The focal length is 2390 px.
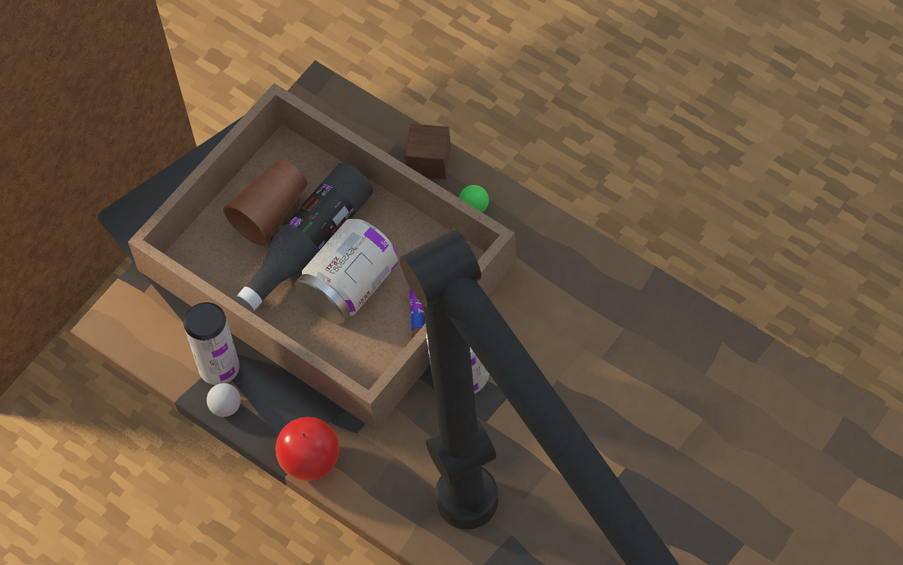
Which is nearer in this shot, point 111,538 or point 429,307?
point 429,307

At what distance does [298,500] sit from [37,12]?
0.864 m

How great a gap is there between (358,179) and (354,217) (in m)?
0.062

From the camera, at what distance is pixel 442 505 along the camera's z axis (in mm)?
2934

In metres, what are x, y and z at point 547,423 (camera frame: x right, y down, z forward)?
(0.097, 0.142, 2.423)

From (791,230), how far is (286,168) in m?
1.033

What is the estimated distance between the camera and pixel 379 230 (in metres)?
3.071

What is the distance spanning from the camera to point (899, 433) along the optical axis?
9.787 feet

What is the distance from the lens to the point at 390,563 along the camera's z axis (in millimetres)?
3601

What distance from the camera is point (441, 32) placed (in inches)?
160.00

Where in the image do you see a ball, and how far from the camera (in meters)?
[223, 400], 3.014 meters

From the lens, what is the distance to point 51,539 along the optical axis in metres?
3.652

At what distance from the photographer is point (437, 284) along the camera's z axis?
2.414m

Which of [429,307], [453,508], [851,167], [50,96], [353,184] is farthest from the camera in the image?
[851,167]

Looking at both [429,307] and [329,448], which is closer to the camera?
[429,307]

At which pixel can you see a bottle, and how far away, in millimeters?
(307,232), 3102 millimeters

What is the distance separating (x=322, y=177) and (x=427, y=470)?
45.4 cm

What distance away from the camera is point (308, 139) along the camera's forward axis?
323.4 cm

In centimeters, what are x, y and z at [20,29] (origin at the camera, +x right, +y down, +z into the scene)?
(-59.0, -34.6, 327.1)
